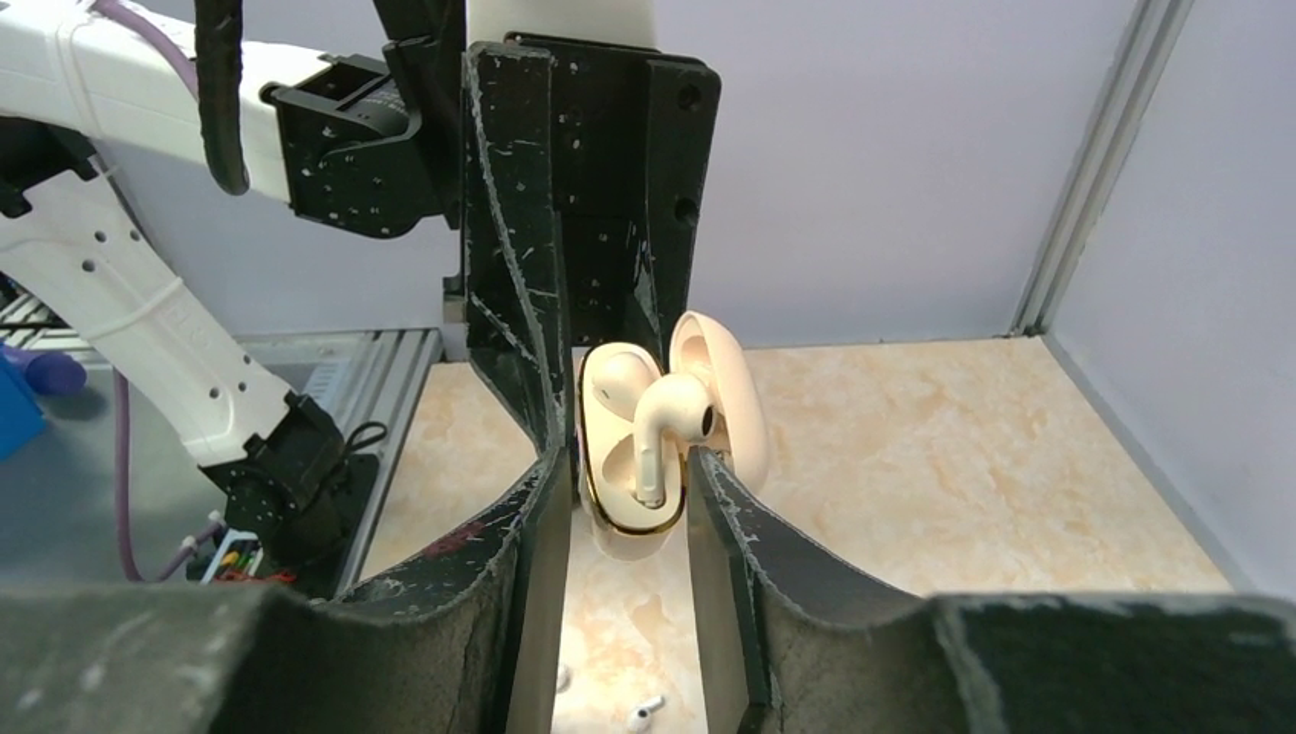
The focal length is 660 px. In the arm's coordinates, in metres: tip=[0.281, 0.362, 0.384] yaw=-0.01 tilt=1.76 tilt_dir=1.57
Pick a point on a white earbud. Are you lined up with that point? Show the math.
White earbud: pixel (677, 409)
Where the gripper would land if it went straight down: (630, 462)
Offset right in the picture ≈ 0.010 m
Offset up in the picture ≈ 0.003 m
Picture right, in the arm's axes = (cos(yaw), sin(yaw)) = (cos(-0.01), sin(-0.01)) = (1.000, -0.010)
Picture up, in the arm's axes = (-sin(yaw), cos(yaw)) = (0.010, 1.000)
Move = offset right × picture right + offset up × picture up = 0.010 × (1.000, -0.010) + 0.003 × (0.010, 1.000) = (0.010, 0.003) m
Target = tip + move = (0.281, 0.362) + (0.010, 0.003) = (0.291, 0.365) m
Distance to move = √(0.010² + 0.003²) = 0.010 m
Lined up (within 0.02 m)? 0.010 < 0.02, so yes
